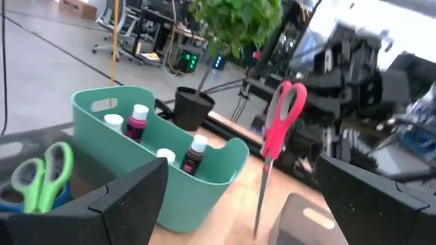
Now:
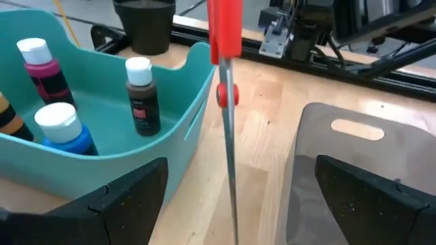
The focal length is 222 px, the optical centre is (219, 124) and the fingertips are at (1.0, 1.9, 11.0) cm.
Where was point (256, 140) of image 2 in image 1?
[252, 210]
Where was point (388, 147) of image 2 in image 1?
[336, 236]
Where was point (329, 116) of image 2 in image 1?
[303, 204]
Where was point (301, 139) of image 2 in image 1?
[284, 215]
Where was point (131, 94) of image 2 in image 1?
[188, 155]
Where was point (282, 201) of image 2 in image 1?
out of view
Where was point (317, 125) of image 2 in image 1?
[295, 208]
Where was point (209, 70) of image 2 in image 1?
[244, 157]
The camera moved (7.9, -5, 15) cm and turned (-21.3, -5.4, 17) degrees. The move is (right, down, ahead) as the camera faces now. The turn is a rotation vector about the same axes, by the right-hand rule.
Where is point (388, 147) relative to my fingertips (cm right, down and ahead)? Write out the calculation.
Match in image 1: (336, 236)
Lens distortion: small
Corrected for the turn = (336, 236) rotated by (21.3, 5.4, -17) degrees = (369, 110)
Parallax in y = 110 - 147 = -37 px
Pixels from centre = 110 - 124 = -14 px
Depth = (focal length * move down - pixels from centre * move ahead) / parallax = (222 * (-5) - (-14) * 15) / (-37) = (-1110 - (-210)) / (-37) = -900 / (-37) = 24.3 cm
Right of the camera: about 18.8 cm
Down from the camera: about 2.5 cm
From the fingertips = (right, down, depth) - fingertips = (18.8, 2.5, 24.3) - (1.0, 1.9, 11.0) = (17.8, 0.6, 13.3) cm
Would the fingertips close on that exact spot? no
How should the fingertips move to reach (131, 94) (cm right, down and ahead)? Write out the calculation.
Match in image 1: (188, 155)
Lens distortion: small
Corrected for the turn = (188, 155) rotated by (21.3, 5.4, -17) degrees = (207, 77)
Parallax in x = 207 - 131 = 76 px
Pixels from centre = 207 - 219 = -12 px
Depth = (focal length * move right - pixels from centre * move ahead) / parallax = (222 * 7.9 - (-12) * 15) / 76 = (1753.8 - (-180)) / 76 = 1933.8 / 76 = 25.4 cm
Right of the camera = (x - centre x) * depth / focal length = (131 - 219) * 25.4 / 222 = -10.1 cm
Down from the camera = (y - centre y) * depth / focal length = (94 - 124) * 25.4 / 222 = -3.4 cm
From the fingertips = (right, down, depth) - fingertips = (-10.1, -3.4, 25.4) - (1.0, 1.9, 11.0) = (-11.1, -5.3, 14.4) cm
Would the fingertips close on that exact spot? no
